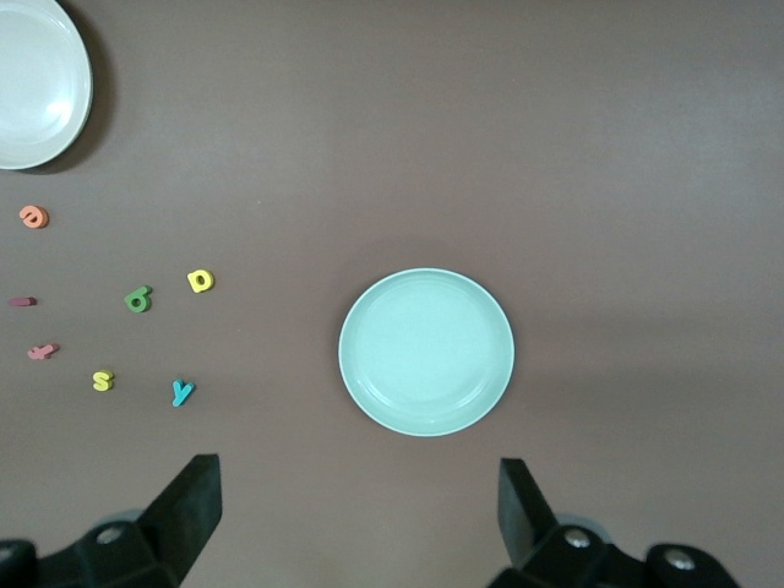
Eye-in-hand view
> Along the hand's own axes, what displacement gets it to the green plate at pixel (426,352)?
5.2 cm to the right; 5.3 cm down; 39.3 cm forward
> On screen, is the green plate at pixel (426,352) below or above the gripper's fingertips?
above
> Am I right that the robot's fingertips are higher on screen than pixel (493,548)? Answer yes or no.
yes
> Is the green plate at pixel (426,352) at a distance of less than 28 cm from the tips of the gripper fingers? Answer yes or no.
no
